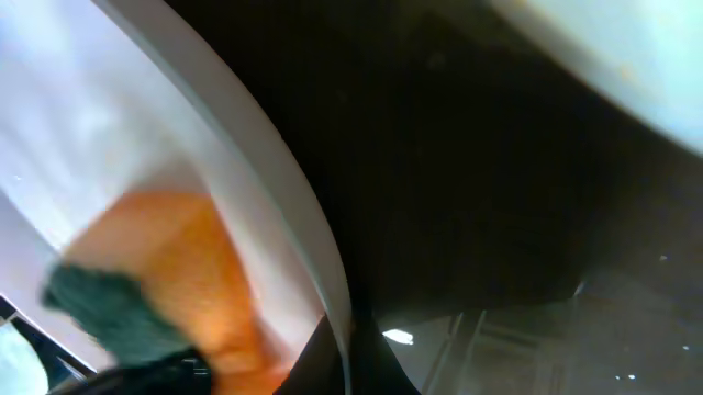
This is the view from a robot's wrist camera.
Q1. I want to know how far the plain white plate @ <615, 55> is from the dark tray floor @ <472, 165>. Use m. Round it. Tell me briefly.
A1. About 0.02 m.

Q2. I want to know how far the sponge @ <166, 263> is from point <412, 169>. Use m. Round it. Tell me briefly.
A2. About 0.07 m.

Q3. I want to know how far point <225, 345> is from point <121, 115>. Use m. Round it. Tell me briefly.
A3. About 0.07 m.

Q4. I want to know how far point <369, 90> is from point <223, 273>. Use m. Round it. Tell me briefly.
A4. About 0.06 m.

